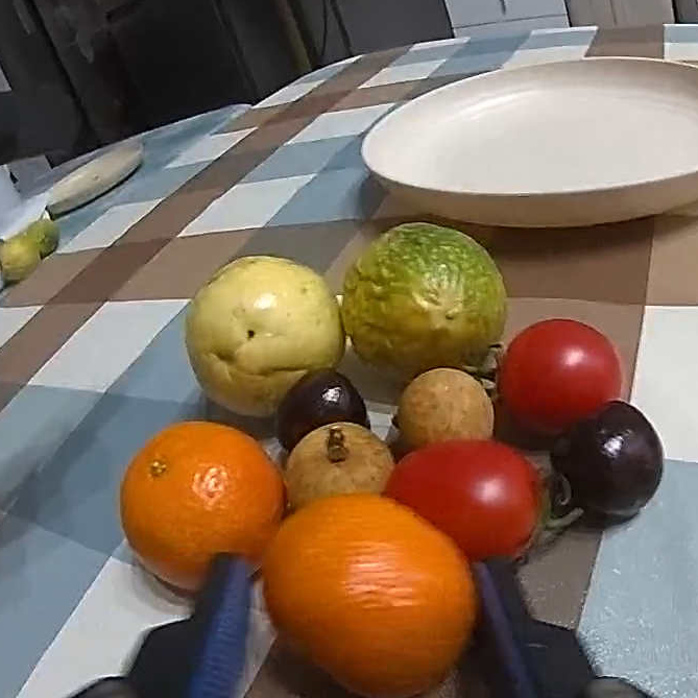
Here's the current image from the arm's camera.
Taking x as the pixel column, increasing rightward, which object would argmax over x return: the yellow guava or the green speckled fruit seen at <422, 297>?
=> the green speckled fruit
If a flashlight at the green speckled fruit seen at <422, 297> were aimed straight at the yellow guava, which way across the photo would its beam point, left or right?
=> left
